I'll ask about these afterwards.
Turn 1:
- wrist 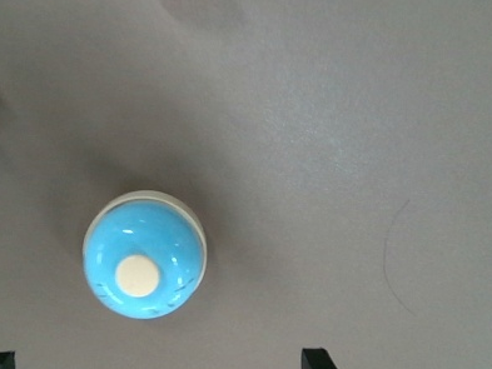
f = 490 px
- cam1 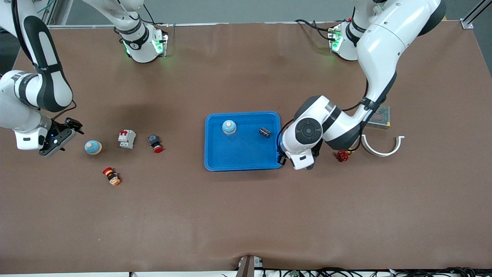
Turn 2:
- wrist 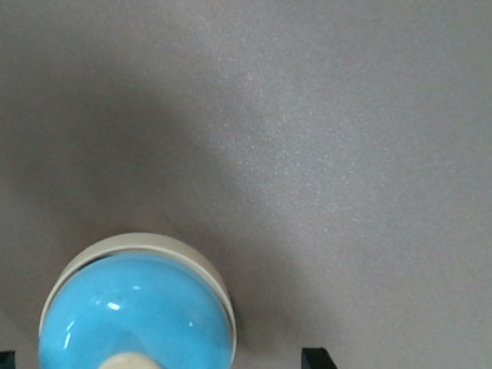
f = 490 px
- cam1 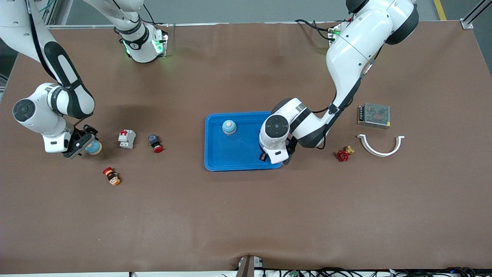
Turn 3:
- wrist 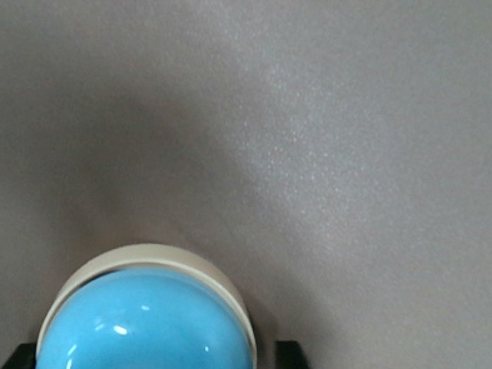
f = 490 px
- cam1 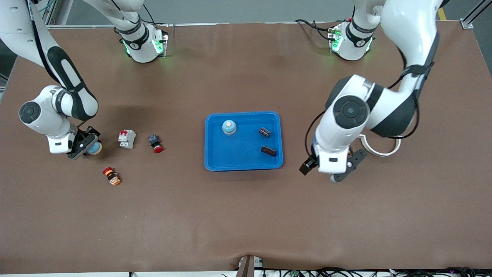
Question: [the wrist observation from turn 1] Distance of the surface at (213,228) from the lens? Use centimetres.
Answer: 26

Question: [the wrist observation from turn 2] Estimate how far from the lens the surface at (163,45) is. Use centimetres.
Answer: 15

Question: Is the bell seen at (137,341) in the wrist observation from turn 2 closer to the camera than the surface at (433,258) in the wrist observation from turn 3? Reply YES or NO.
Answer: YES

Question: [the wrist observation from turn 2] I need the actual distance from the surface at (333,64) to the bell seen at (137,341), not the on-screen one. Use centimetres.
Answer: 10

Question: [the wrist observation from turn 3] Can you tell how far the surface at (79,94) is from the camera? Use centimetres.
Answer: 13

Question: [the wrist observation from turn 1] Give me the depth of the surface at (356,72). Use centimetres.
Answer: 25

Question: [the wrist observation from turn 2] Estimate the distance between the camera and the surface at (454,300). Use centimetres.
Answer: 18

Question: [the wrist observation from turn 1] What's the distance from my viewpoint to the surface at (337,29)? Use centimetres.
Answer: 25

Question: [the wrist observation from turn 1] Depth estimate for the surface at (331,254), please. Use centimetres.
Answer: 27

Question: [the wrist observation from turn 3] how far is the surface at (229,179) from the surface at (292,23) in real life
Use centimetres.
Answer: 5

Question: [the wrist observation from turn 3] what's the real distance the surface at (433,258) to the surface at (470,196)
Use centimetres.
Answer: 2

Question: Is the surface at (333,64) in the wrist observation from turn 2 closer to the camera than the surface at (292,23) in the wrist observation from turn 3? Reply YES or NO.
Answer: NO

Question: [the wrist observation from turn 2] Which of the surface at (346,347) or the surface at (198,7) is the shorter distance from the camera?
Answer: surface at (198,7)

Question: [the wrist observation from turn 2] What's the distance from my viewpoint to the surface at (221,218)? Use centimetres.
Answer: 16

